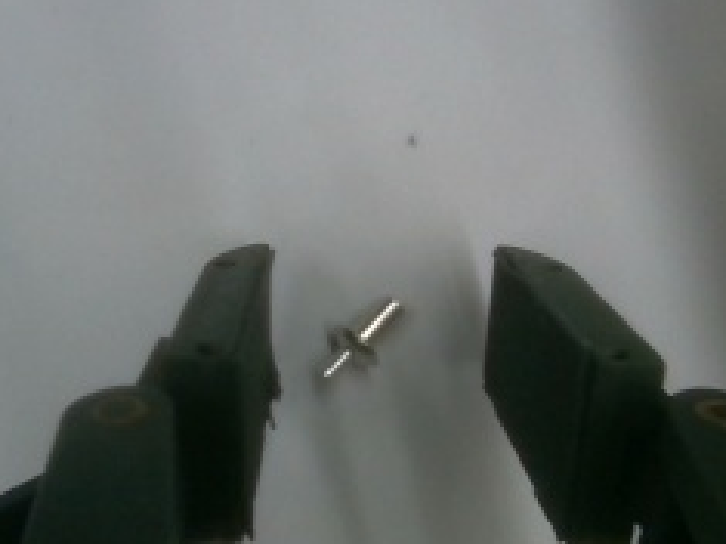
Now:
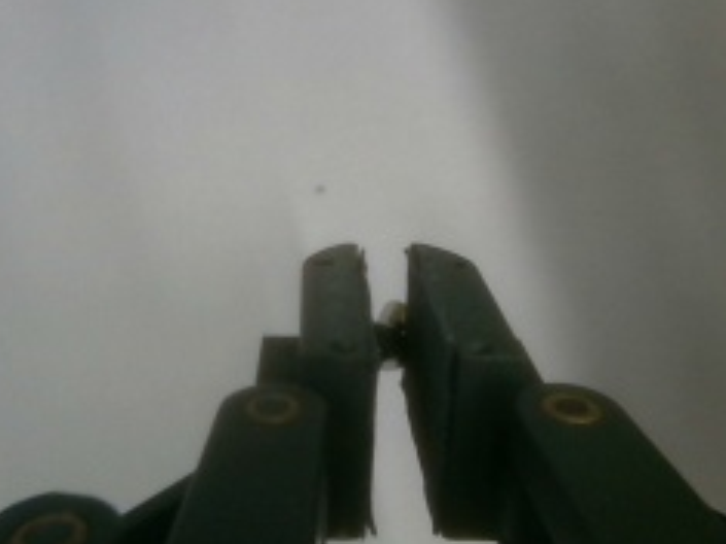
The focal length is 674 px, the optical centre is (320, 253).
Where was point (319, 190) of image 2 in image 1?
[410, 141]
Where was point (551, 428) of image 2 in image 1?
on the gripper
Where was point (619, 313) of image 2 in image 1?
out of view
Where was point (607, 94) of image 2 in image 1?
out of view
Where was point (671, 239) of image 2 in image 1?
out of view
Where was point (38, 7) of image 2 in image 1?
out of view
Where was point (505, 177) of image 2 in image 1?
[653, 130]
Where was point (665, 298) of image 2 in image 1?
out of view
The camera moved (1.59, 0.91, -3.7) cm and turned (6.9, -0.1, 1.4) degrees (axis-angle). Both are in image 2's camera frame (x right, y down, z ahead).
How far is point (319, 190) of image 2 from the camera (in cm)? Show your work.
In image 1: (410, 141)
Lens distortion: small
With the camera's turn undone = (410, 141) rotated by (-6.9, 0.1, -1.4) degrees = (408, 221)
Parallax in x = 408 - 319 = 89 px
Pixels from centre = 408 - 320 = 88 px
Depth = (focal length * move right - pixels from centre * move ahead) / parallax = (674 * 1.59 - 88 * (-3.7)) / 89 = (1071.66 - (-325.6)) / 89 = 1397.26 / 89 = 15.7 cm
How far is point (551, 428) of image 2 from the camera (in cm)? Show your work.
In image 1: it moves with the camera, so can't triangulate
Estimated depth: about 6.6 cm
